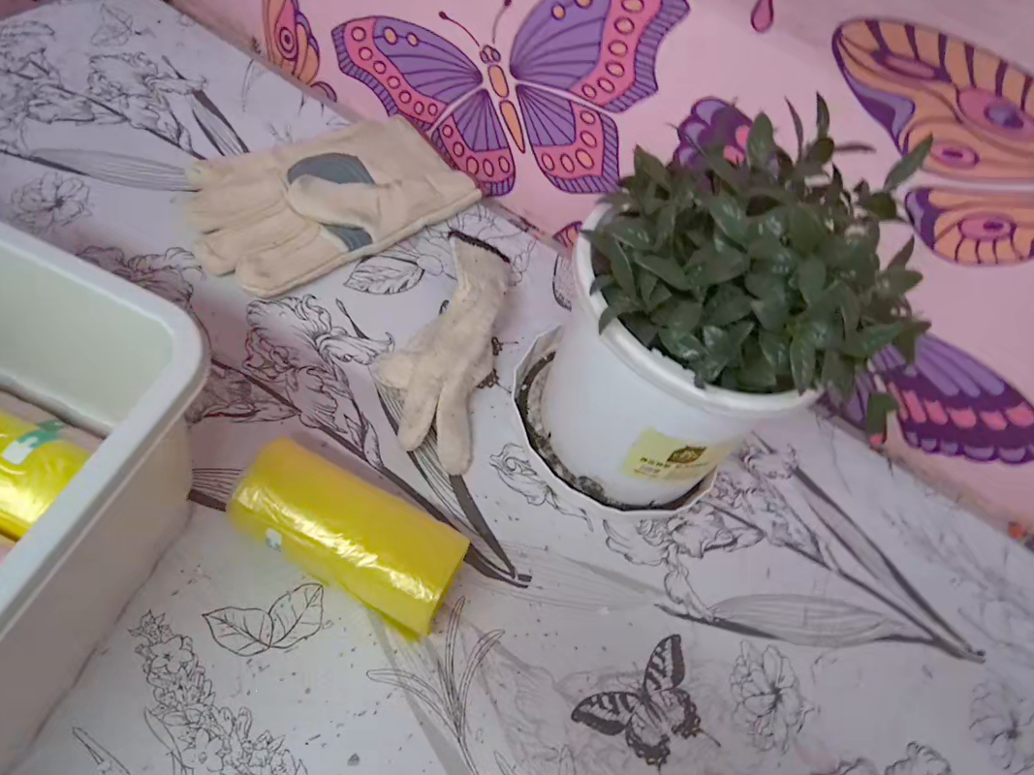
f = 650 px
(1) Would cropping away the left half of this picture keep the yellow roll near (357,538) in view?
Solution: no
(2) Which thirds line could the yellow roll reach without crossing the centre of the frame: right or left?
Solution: left
